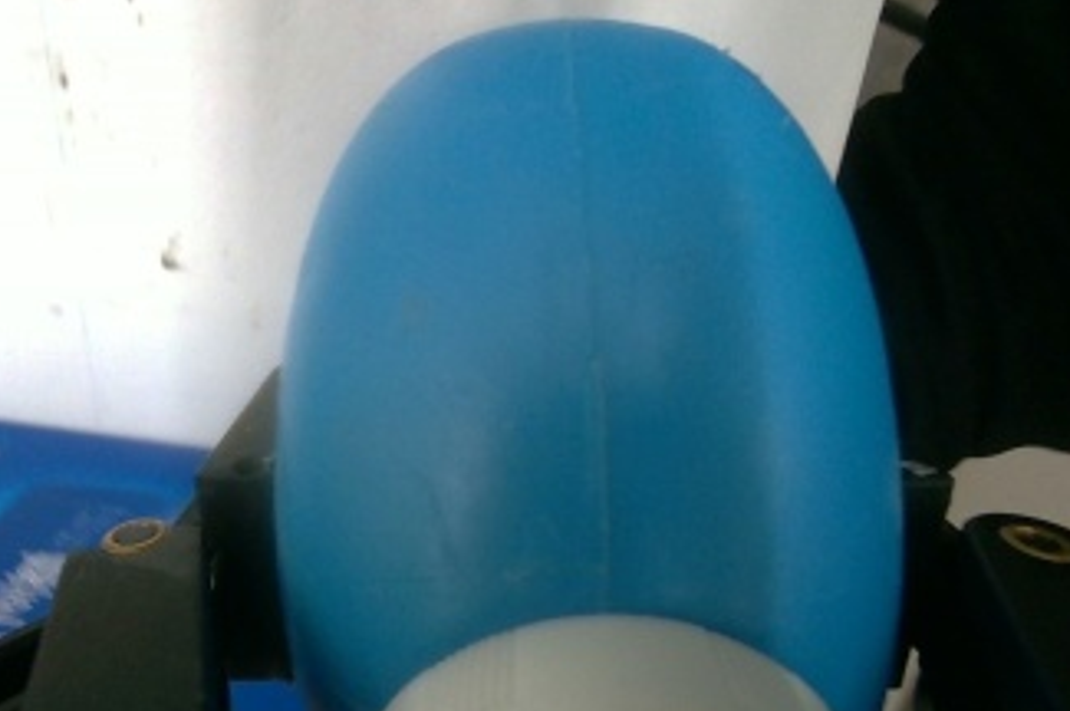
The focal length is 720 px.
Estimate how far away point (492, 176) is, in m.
0.070
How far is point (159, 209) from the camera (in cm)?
28.6
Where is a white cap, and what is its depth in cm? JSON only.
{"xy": [610, 692], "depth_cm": 5.3}
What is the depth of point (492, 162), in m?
0.070
